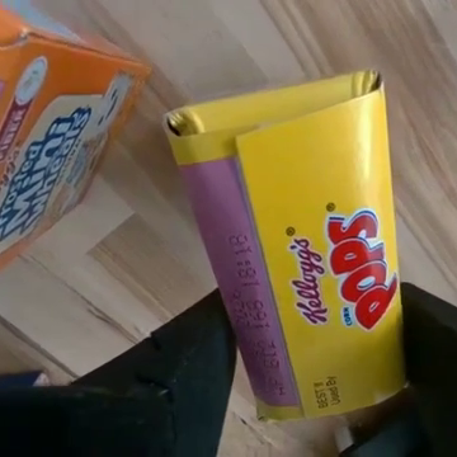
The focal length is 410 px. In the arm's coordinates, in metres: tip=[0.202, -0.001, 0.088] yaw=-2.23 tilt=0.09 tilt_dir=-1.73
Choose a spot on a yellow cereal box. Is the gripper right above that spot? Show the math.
Yellow cereal box: at (312, 254)
Going straight down, the gripper lands at: (322, 299)
Offset right in the picture ≈ -0.007 m
Offset up in the picture ≈ 0.024 m
Picture right, in the arm's axes = (cos(yaw), sin(yaw)) = (cos(-2.23), sin(-2.23)) = (-0.612, -0.790)
Picture up, in the arm's axes = (-sin(yaw), cos(yaw)) = (0.790, -0.612)
Move = offset right * picture right + offset up * picture up = -0.007 * (-0.612, -0.790) + 0.024 * (0.790, -0.612) = (0.023, -0.009) m
Target = tip + move = (0.202, -0.001) + (0.023, -0.009) = (0.225, -0.010) m
Distance to move = sqrt(0.023^2 + (-0.009)^2) = 0.025 m
Lined up (within 0.02 m)? 0.025 >= 0.02, so no
